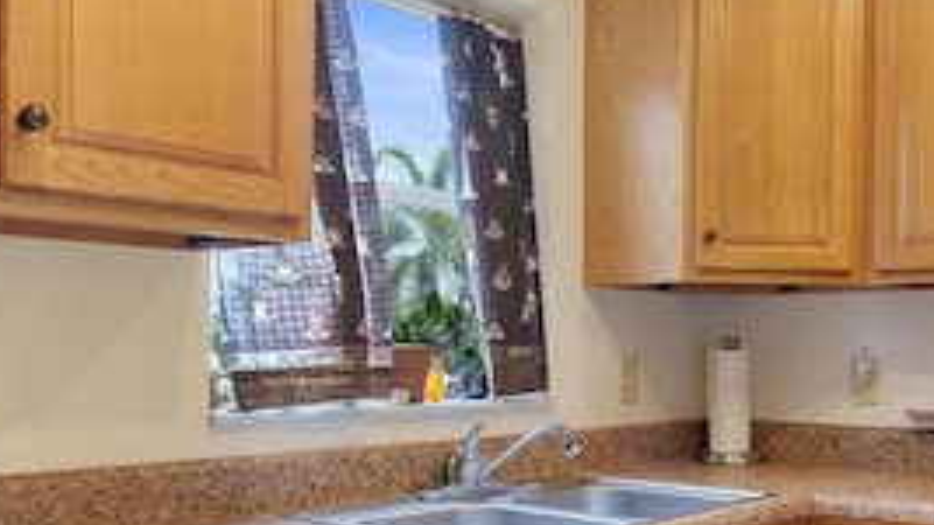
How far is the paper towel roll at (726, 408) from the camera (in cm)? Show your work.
Opposite edges: (727, 336), (729, 464)
Real span ≈ 35.1 cm
Apparent span = √((729 - 727)² + (464 - 336)²) = 128 px
Focal length ≈ 1040 px
Distance = focal length × real span / apparent span = 1040 × 35.1 / 128 = 285.2 cm
